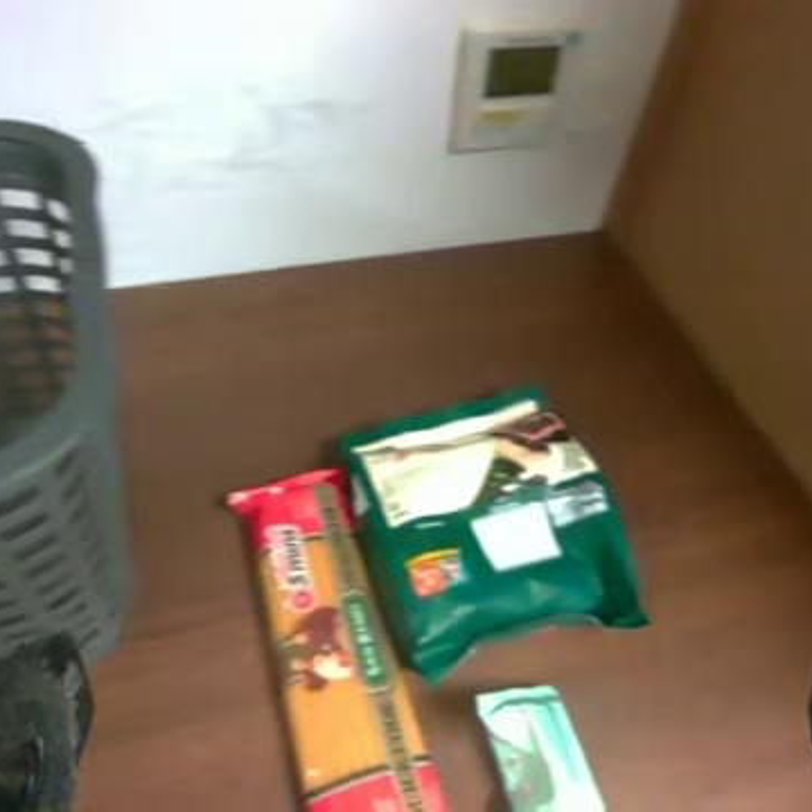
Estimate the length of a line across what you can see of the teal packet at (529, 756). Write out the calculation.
Physical size ≈ 5.6 cm
Edges: (499, 767), (578, 740)
Size in the image = √((578 − 499)² + (767 − 740)²) = 83 px
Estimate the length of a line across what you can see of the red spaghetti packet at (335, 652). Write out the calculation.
Physical size ≈ 8.0 cm
Edges: (275, 668), (386, 639)
Size in the image = √((386 − 275)² + (668 − 639)²) = 115 px
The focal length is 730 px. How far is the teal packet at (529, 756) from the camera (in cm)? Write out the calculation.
Depth = focal length × physical size ÷ size in the image = 730 × 5.6 ÷ 83 = 49.3 cm
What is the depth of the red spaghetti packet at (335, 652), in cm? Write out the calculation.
Depth = focal length × physical size ÷ size in the image = 730 × 8.0 ÷ 115 = 50.8 cm
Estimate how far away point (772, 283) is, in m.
0.709
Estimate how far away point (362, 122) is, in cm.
73.8
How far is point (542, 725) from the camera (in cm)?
48.0
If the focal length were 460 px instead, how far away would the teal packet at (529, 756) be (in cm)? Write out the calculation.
Depth = focal length × physical size ÷ size in the image = 460 × 5.6 ÷ 83 = 31.0 cm
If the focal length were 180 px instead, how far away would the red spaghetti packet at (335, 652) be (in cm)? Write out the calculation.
Depth = focal length × physical size ÷ size in the image = 180 × 8.0 ÷ 115 = 12.5 cm
